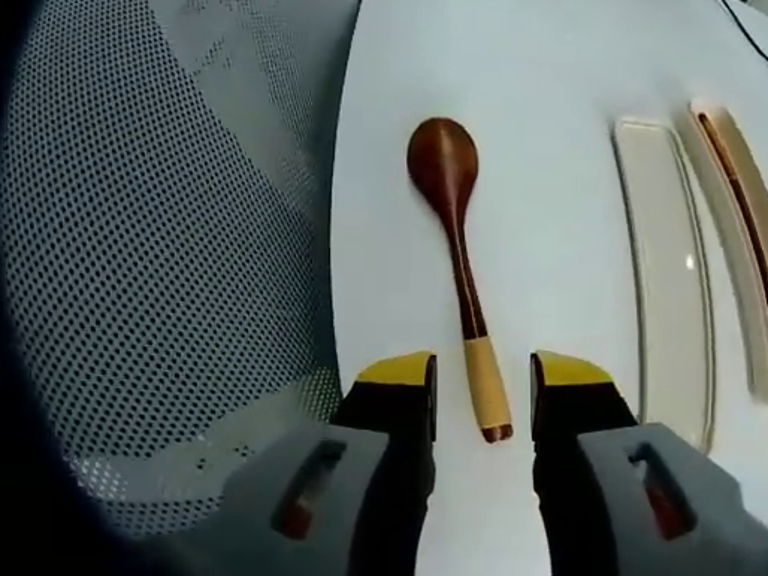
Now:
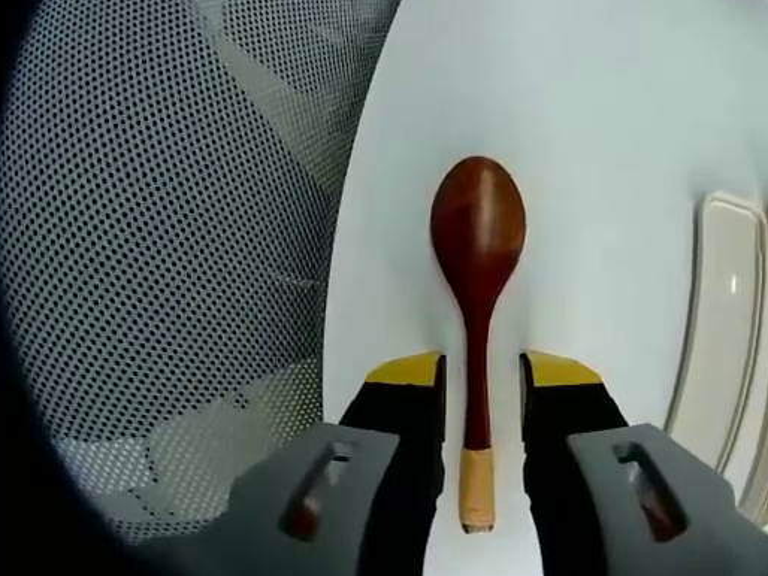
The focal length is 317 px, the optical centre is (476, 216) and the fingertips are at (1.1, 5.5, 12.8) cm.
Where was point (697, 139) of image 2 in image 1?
[604, 84]
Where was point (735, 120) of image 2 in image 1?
[638, 66]
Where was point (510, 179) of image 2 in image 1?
[462, 129]
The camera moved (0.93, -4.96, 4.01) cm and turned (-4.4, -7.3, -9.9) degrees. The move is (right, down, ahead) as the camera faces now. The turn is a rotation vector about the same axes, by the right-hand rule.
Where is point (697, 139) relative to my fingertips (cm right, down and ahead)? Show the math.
Match in image 1: (604, 84)
Lens distortion: large, but it has little effect on this depth
Without the rotation = (604, 84) rotated by (4.4, 7.3, 9.9) degrees = (685, 75)
Disparity in y = 75 - 139 = -64 px
Pixels from centre = 75 - 216 = -141 px
Depth = (focal length * move down - pixels from centre * move ahead) / disparity = (317 * (-4.96) - (-141) * 4.01) / (-64) = (-1572.32 - (-565.41)) / (-64) = -1006.91 / (-64) = 15.7 cm
Right of the camera ~ 13.7 cm
Down from the camera ~ -4.7 cm
From the fingertips = (right, down, depth) - fingertips = (13.7, -4.7, 15.7) - (1.1, 5.5, 12.8) = (12.6, -10.2, 2.9) cm
Between the fingers? no
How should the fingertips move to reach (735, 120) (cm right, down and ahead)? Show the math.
Match in image 1: (638, 66)
Lens distortion: large, but it has little effect on this depth
Without the rotation = (638, 66) rotated by (4.4, 7.3, 9.9) degrees = (730, 59)
Disparity in y = 59 - 120 = -61 px
Pixels from centre = 59 - 216 = -157 px
Depth = (focal length * move down - pixels from centre * move ahead) / disparity = (317 * (-4.96) - (-157) * 4.01) / (-61) = (-1572.32 - (-629.57)) / (-61) = -942.75 / (-61) = 15.5 cm
Right of the camera ~ 17.8 cm
Down from the camera ~ -6.5 cm
From the fingertips = (right, down, depth) - fingertips = (17.8, -6.5, 15.5) - (1.1, 5.5, 12.8) = (16.7, -12.0, 2.7) cm
Between the fingers? no
